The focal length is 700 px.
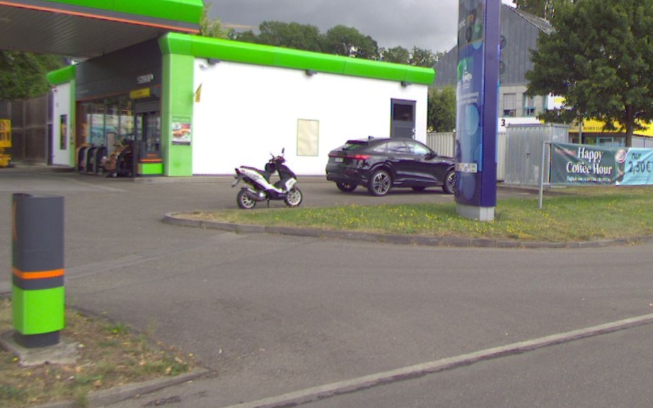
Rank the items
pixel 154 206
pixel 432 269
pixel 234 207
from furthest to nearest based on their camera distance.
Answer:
pixel 154 206 → pixel 234 207 → pixel 432 269

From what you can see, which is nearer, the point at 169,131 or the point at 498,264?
the point at 498,264

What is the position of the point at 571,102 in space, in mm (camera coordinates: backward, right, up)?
(-24079, 8747, 3489)

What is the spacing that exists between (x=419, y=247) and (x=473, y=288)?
3083 mm

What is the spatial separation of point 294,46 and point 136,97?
17.6 feet

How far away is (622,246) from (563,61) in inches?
518

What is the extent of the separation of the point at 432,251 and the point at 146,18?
13422 millimetres

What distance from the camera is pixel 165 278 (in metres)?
8.35

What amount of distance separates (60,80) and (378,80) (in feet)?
49.9

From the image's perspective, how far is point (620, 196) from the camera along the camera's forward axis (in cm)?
1854

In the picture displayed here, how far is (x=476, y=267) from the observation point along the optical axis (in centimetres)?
968

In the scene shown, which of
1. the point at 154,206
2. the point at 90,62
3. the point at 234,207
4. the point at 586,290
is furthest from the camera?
the point at 90,62

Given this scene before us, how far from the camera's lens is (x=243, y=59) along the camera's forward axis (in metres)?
22.8

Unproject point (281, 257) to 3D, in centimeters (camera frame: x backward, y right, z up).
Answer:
(-985, -60, -71)

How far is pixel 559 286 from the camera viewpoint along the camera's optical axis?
340 inches

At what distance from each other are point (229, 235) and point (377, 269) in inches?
131

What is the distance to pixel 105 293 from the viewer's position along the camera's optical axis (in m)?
7.47

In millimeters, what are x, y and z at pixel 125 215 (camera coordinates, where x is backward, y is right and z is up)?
(-13549, -3655, -186)

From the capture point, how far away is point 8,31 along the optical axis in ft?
79.3

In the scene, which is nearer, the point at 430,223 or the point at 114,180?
the point at 430,223

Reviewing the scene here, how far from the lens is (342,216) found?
12.9 m

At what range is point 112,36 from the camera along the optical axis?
2404cm

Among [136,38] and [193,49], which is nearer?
[193,49]
